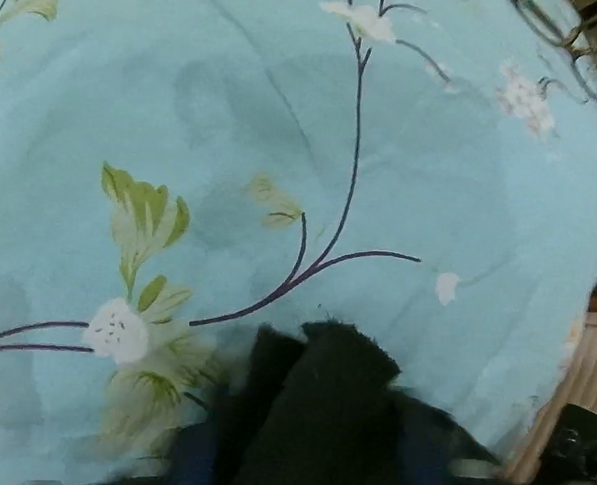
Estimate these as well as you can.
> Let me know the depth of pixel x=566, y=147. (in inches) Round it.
approx. 7 in
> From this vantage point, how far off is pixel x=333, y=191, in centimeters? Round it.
approx. 13 cm
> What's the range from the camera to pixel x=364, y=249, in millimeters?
approx. 124 mm
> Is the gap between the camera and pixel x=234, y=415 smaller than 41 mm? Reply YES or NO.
NO
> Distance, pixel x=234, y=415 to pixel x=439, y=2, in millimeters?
approx. 200 mm
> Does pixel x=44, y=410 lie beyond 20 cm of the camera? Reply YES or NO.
NO
